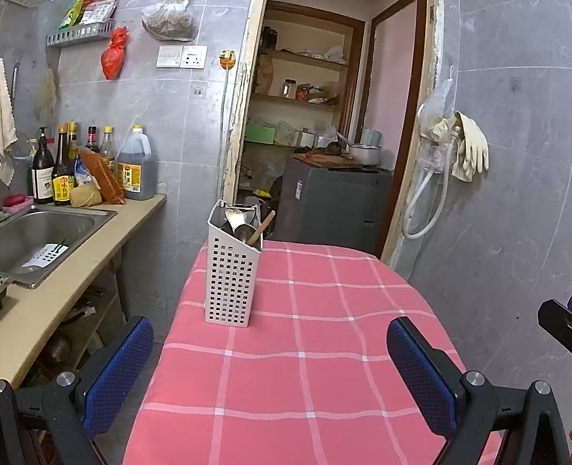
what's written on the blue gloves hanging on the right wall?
the gloves hanging there are a pale cream colour, not blue.
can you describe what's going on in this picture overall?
it's a kitchen with grey tiled walls, a covered table in the middle and a sink with bottles beside it on the left. behind the table an open doorway shows shelves with assorted items on them. dark gripper parts with blue pads poke in from the bottom corners.
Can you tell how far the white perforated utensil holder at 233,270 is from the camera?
38.4 cm
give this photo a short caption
robot grippers at a kitchen table
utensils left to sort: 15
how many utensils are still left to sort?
15 utensils
